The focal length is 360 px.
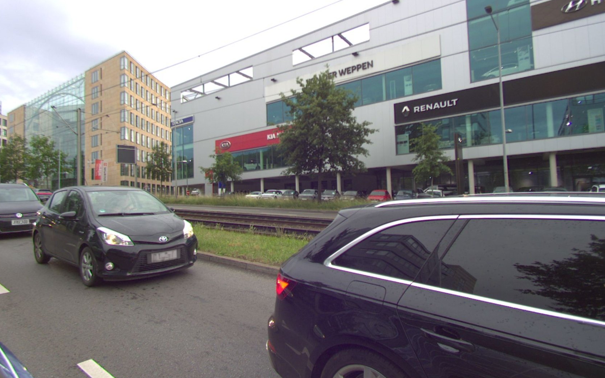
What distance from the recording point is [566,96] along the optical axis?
2828 cm

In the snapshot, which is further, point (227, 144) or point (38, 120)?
point (227, 144)

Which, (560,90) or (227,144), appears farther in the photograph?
(227,144)

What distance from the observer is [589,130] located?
27611mm

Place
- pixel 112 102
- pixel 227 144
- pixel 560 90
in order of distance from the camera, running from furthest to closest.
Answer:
pixel 112 102
pixel 227 144
pixel 560 90

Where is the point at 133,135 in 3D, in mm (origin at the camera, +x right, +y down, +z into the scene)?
(-34874, -10651, 73110)

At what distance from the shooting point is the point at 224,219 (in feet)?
57.0

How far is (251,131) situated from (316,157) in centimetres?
2127

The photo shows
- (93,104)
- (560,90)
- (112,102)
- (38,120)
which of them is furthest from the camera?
(93,104)

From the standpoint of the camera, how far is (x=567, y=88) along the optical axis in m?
28.1

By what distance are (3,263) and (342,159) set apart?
25.3 metres

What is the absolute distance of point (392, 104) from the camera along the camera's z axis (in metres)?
36.7

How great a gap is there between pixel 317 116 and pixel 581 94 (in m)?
20.1

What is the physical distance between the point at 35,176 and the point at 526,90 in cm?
7704

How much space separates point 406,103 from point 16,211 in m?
32.7

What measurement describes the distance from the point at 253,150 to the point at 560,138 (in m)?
33.5

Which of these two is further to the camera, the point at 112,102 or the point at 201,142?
the point at 112,102

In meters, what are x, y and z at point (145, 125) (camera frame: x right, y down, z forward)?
(-35.01, -13.66, 78.52)

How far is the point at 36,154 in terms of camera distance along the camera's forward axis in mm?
63836

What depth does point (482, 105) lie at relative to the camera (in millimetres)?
31692

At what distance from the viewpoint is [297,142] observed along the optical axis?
28.1 metres

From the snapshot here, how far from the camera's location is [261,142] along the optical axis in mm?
47552

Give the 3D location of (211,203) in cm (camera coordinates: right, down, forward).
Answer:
(-962, 149, 3787)
